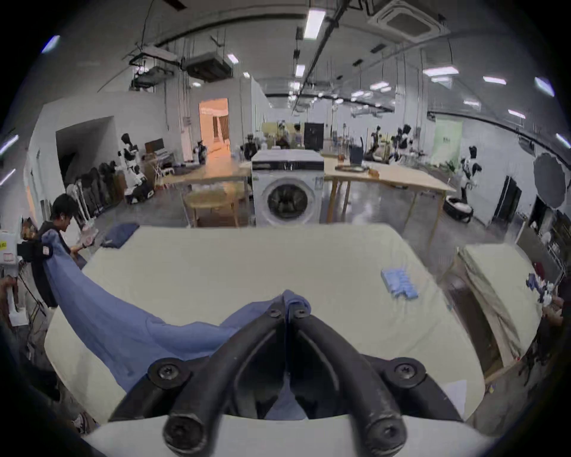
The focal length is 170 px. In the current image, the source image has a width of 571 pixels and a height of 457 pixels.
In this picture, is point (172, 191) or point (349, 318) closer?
point (349, 318)

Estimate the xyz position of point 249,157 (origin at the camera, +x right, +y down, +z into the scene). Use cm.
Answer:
(-57.8, -114.5, 251.8)

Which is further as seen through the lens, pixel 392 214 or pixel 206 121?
pixel 206 121

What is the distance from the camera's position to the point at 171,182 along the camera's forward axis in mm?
1325

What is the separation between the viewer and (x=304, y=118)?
6380 mm

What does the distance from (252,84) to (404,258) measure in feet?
21.806

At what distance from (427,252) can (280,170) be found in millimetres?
1997

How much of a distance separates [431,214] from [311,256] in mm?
3188

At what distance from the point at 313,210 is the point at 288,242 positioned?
0.724 m

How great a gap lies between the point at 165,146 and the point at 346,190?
19.699 feet

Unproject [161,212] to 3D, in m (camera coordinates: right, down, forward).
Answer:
(-2.111, -0.277, 2.388)

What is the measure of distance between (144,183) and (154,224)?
5.157 ft

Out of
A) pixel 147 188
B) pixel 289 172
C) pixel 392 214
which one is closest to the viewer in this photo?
pixel 289 172

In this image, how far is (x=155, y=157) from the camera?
3.541 m

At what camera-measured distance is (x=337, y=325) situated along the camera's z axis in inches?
18.84

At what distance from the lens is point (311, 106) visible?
6088 mm

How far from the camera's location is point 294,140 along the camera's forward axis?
5.825m

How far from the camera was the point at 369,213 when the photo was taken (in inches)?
96.14

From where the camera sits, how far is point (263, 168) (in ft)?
4.171

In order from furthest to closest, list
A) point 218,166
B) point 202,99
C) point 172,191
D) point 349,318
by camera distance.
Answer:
point 202,99 > point 172,191 > point 218,166 > point 349,318

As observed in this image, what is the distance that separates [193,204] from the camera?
158.3 cm

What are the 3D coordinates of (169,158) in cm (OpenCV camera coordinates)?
(-365.6, -223.0, 423.1)
